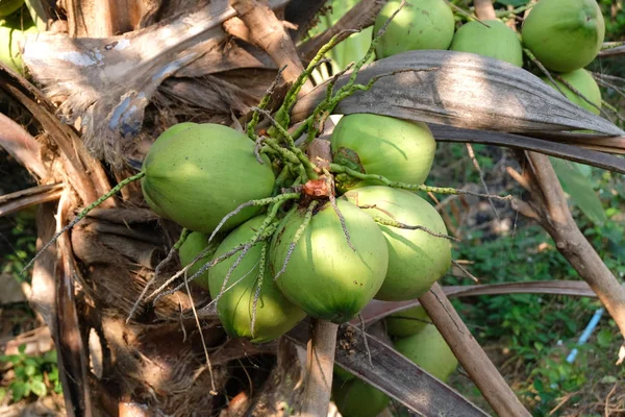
The overall length of the coconut stem at (x=411, y=187) works out to 0.8 feet.
Measured across, the green coconut at (x=204, y=176) comes to 0.6 feet.
The real width of the coconut bunch at (x=301, y=213) is roughly 1.3 feet.
From the viewpoint of this photo, the coconut bunch at (x=301, y=213) is 4.5 feet away.
Judging by eye, the green leaf at (x=579, y=190) is 8.2 feet from the camera.
The range from the camera to the coconut stem at (x=411, y=187) is 4.7 feet.
